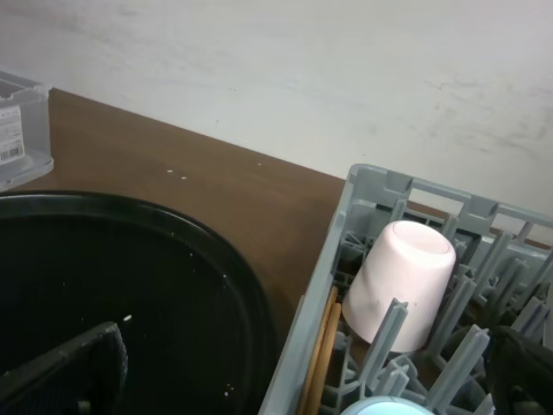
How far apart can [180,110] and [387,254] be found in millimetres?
530

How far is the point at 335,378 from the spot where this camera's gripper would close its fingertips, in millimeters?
208

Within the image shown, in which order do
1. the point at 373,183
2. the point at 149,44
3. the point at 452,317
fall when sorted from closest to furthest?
the point at 452,317, the point at 373,183, the point at 149,44

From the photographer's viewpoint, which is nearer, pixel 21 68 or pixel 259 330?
pixel 259 330

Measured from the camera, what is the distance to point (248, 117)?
646 millimetres

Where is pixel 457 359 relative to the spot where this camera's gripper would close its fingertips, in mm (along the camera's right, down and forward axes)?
(113, 65, 142)

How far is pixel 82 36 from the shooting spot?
69.1cm

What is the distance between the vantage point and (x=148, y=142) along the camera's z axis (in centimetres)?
61.9

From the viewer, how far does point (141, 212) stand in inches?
16.32

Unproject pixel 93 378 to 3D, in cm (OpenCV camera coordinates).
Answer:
(-4.1, 3.8, 8.6)

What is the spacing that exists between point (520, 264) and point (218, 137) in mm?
508

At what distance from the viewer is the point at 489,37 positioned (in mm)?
476

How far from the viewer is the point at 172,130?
2.223ft

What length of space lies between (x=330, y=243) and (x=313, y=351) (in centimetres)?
8.0

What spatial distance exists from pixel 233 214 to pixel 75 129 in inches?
12.77

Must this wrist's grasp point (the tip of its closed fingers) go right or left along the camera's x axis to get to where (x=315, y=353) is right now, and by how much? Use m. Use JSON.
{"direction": "right", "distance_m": 0.023}

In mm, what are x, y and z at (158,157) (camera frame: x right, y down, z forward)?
(-177, -76, 575)

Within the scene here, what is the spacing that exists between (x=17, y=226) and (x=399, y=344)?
14.62 inches

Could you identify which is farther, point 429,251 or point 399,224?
point 399,224

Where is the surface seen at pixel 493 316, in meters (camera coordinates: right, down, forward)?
(0.210, 0.106, 0.348)

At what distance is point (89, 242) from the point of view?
37.5cm

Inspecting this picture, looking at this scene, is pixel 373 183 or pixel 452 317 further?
pixel 373 183

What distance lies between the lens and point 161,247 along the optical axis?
0.387m

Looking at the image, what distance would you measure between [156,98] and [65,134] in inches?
6.72

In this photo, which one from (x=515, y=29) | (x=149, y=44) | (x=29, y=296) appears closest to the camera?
(x=29, y=296)

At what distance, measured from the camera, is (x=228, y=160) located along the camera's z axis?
2.011 feet

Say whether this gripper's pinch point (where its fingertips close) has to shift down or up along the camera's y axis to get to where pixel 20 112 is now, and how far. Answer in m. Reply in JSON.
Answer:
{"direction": "up", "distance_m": 0.136}
